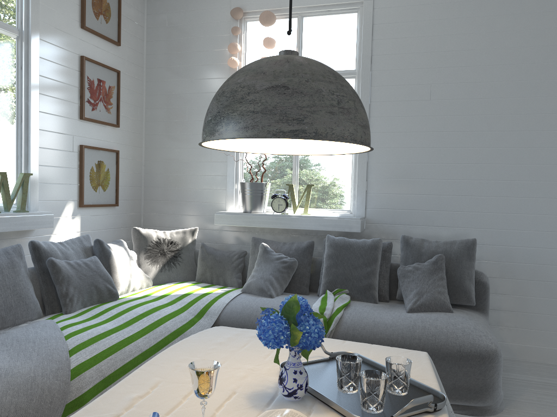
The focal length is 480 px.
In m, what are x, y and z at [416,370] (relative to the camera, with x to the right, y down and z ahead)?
(0.57, 0.64, 2.00)

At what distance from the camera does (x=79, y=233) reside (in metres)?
4.51

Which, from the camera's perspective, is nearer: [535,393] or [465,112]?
[535,393]

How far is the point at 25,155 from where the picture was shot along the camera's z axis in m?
3.90

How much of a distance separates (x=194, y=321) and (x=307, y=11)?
3244 millimetres

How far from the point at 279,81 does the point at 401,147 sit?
3408 millimetres

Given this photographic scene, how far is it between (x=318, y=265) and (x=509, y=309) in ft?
5.82

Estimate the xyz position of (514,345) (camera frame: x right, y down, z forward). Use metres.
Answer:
(2.14, 1.16, 4.36)

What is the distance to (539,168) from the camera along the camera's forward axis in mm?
4269

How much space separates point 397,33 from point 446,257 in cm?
217

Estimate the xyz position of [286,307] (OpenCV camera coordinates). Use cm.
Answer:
(3, 31, 167)

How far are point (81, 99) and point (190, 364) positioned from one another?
3.71m

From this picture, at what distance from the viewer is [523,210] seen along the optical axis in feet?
14.2

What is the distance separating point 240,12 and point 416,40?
180 centimetres

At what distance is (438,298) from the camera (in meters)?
3.76

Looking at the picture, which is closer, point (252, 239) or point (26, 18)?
point (26, 18)

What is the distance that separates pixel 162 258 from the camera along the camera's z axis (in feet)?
15.3

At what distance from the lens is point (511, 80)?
431 cm

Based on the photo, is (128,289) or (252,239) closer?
(128,289)

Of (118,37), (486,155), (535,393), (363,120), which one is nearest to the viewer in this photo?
(363,120)

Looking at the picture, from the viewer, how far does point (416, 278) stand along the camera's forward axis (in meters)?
3.94

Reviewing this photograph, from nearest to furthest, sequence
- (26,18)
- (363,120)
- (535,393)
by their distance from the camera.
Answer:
(363,120) < (535,393) < (26,18)

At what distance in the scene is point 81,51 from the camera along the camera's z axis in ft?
14.5
